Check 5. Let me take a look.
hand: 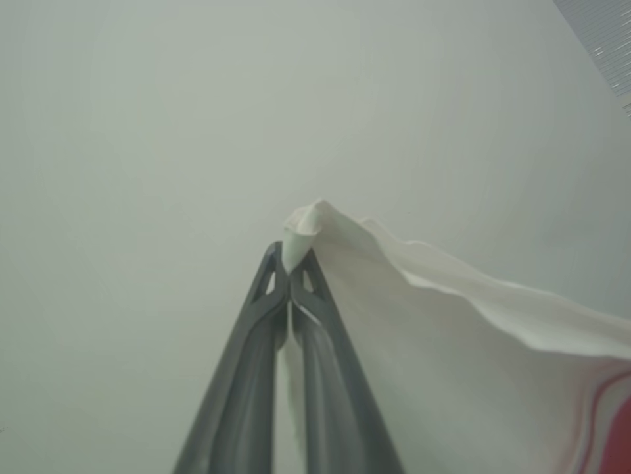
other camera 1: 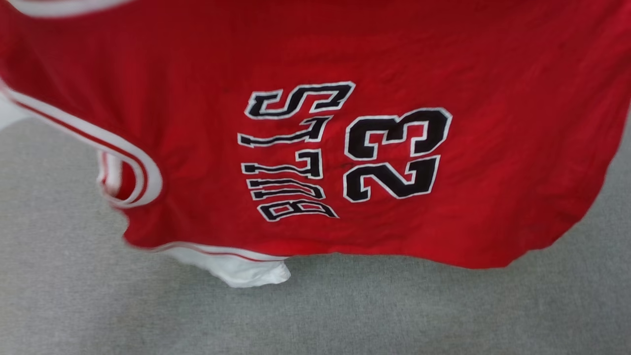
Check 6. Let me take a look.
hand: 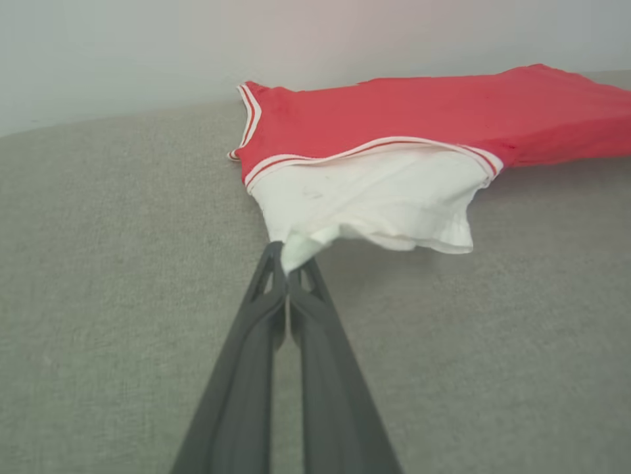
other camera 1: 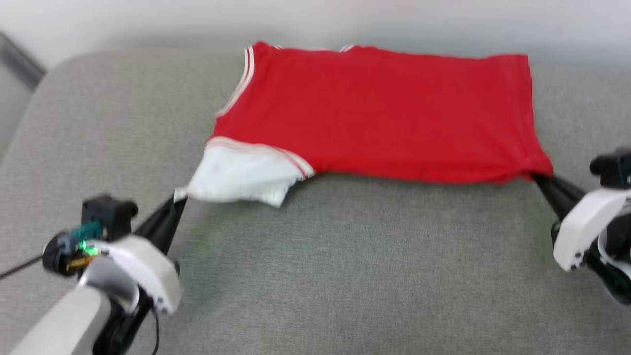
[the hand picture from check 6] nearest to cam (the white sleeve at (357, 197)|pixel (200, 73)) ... The white sleeve at (357, 197).
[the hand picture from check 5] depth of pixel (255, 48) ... 49 cm.
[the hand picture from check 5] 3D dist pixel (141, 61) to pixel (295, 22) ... 25 cm.
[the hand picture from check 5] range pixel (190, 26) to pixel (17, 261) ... 41 cm.
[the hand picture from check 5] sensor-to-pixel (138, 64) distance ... 46 cm.
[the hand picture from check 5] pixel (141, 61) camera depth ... 46 cm.
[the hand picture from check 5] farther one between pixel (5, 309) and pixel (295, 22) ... Pixel (295, 22).
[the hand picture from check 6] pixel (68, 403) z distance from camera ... 17 cm.
